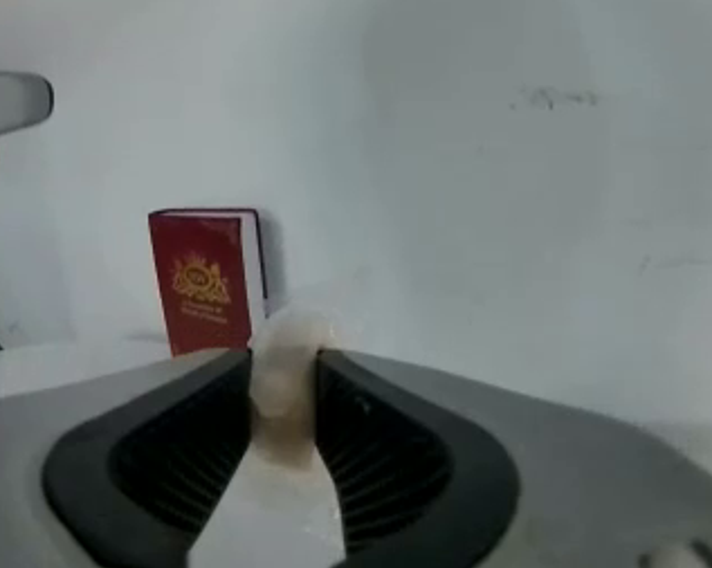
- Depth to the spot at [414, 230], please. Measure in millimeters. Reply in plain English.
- The spot at [414, 230] appears at a camera distance of 343 mm.
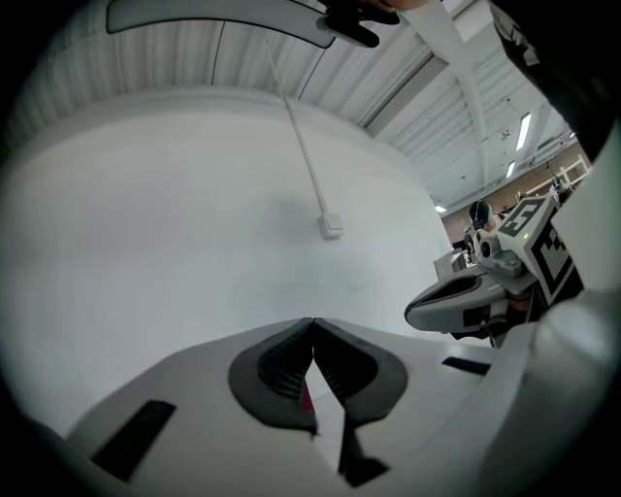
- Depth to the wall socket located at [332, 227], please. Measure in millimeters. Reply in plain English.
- The wall socket located at [332, 227] appears at a camera distance of 529 mm.
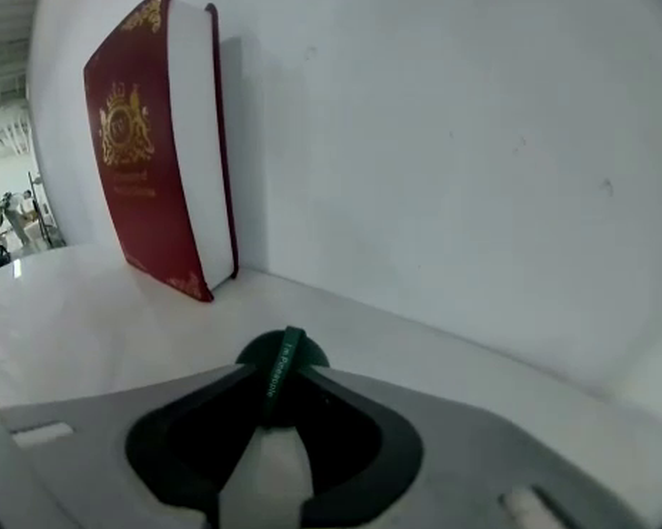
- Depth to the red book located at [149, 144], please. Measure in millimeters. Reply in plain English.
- The red book located at [149, 144] appears at a camera distance of 94 mm.
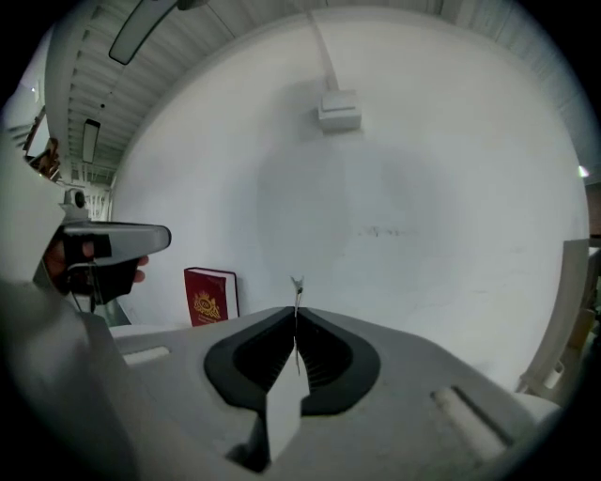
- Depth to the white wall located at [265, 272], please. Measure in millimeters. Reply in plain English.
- The white wall located at [265, 272] appears at a camera distance of 314 mm.
